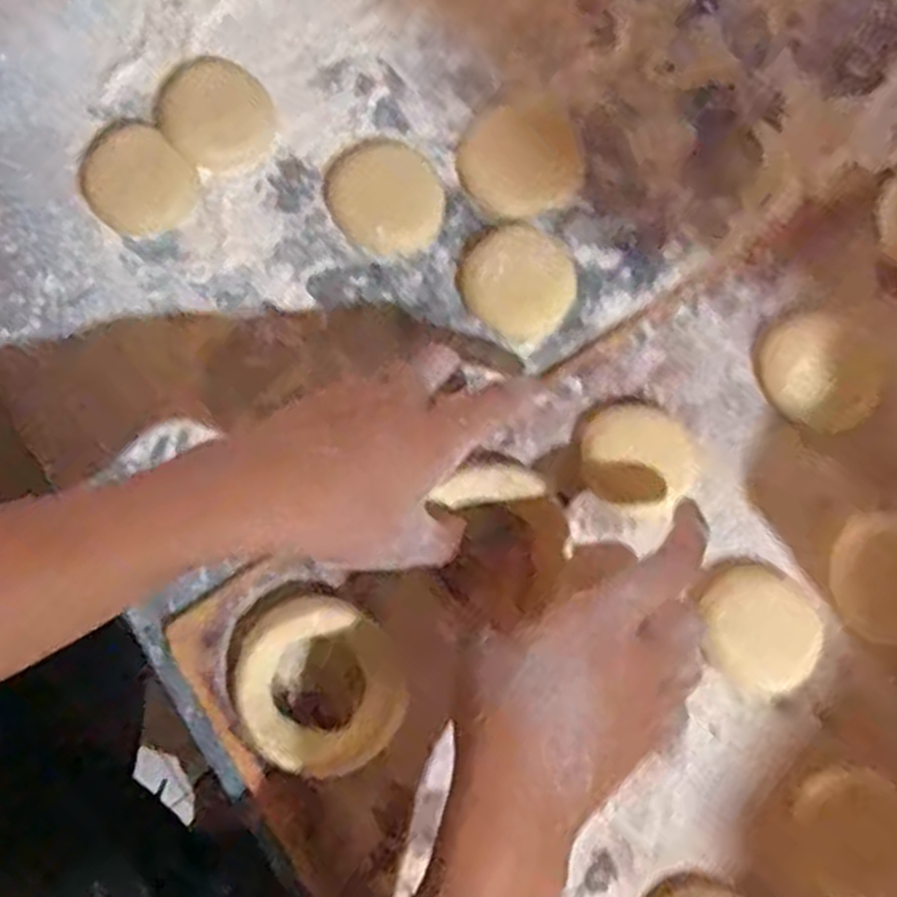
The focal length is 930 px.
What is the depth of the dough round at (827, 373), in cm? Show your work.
Endpoints: (754, 372), (886, 373)
True span ≈ 6.7 cm
Apparent span = sqrt((886 - 754)^2 + (373 - 372)^2) = 132 px
Depth = focal length * true span / apparent span = 930 * 6.7 / 132 = 47.2 cm
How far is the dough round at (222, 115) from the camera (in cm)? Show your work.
Endpoints: (173, 70), (263, 159)
True span ≈ 6.8 cm
Apparent span = sqrt((263 - 173)^2 + (159 - 70)^2) = 127 px
Depth = focal length * true span / apparent span = 930 * 6.8 / 127 = 49.8 cm
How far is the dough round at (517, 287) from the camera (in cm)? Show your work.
Endpoints: (472, 243), (563, 323)
True span ≈ 6.3 cm
Apparent span = sqrt((563 - 472)^2 + (323 - 243)^2) = 121 px
Depth = focal length * true span / apparent span = 930 * 6.3 / 121 = 48.4 cm
